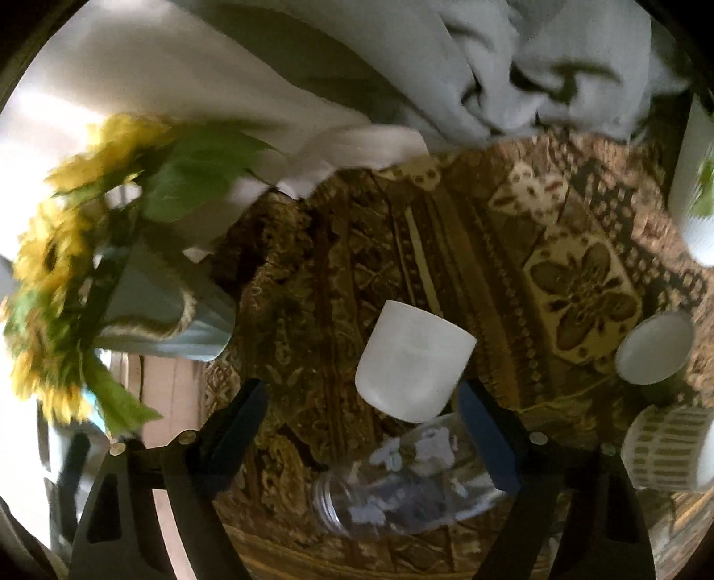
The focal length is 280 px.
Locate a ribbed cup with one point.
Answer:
[670, 446]

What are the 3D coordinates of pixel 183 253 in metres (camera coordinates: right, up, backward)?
(-0.177, 0.052, -0.229)

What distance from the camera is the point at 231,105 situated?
15.9 cm

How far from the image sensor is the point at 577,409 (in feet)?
0.481

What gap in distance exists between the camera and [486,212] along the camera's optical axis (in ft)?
0.760

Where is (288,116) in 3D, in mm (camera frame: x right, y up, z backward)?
(-65, 171, -199)

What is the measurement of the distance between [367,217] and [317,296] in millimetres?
98

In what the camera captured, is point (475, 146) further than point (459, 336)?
Yes

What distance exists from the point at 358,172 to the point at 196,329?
0.240m

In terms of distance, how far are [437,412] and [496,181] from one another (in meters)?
0.227

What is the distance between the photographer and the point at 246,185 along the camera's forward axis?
248 millimetres

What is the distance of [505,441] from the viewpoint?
0.225 feet

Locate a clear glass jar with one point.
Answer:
(401,491)

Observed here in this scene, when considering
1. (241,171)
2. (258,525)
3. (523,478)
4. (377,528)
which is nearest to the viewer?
(523,478)

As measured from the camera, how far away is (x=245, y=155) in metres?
0.158

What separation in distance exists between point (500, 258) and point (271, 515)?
1.064ft

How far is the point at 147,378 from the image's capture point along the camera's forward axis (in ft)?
1.203

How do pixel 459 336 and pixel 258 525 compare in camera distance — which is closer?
pixel 459 336

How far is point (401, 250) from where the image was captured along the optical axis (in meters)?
0.251
